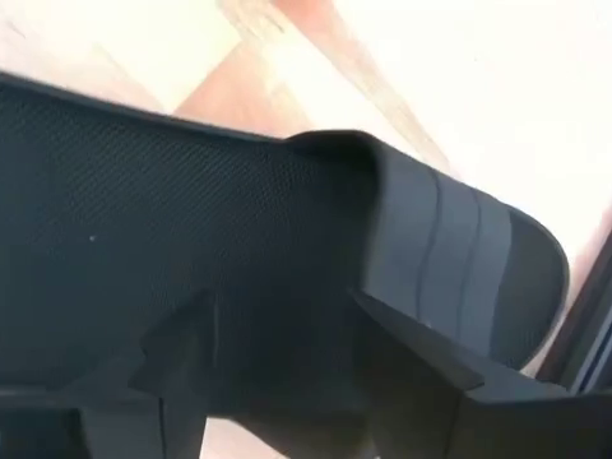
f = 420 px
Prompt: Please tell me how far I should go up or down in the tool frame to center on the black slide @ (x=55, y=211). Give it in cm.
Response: up: 1.4

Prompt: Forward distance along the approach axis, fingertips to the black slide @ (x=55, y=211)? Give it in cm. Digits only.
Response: 3.6

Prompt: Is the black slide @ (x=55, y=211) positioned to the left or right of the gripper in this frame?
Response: left

